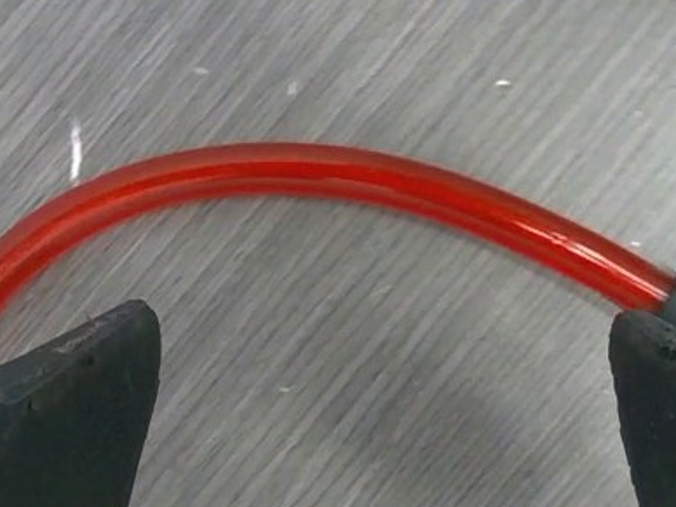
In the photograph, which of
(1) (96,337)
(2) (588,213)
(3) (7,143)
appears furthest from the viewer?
(3) (7,143)

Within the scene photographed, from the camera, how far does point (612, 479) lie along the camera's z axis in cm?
18.5

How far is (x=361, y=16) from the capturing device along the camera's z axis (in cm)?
19.4

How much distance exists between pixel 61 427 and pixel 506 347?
0.114 m

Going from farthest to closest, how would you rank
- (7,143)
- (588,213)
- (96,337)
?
(7,143) > (588,213) > (96,337)

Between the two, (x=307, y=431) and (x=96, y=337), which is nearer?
(x=96, y=337)

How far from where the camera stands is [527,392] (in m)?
0.187

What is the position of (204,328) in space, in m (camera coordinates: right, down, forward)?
(-0.034, 0.019, 0.198)

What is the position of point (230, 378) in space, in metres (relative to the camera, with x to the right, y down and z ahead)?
(-0.027, 0.032, 0.197)

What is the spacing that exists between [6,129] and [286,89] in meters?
0.076

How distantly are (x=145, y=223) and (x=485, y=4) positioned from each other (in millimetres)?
105

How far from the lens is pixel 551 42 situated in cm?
18.8

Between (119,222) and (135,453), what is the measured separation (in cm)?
7.9

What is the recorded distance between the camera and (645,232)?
0.184 metres

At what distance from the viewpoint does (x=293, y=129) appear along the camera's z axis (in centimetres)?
19.6

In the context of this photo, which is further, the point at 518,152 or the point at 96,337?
the point at 518,152

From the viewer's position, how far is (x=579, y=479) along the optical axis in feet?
0.609

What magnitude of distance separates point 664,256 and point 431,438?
0.074 metres

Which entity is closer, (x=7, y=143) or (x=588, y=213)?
(x=588, y=213)

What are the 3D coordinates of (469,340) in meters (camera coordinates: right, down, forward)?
(0.034, 0.022, 0.189)

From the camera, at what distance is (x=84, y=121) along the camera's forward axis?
20.3cm

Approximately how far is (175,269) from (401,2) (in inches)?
3.58

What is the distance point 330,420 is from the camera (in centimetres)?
19.4
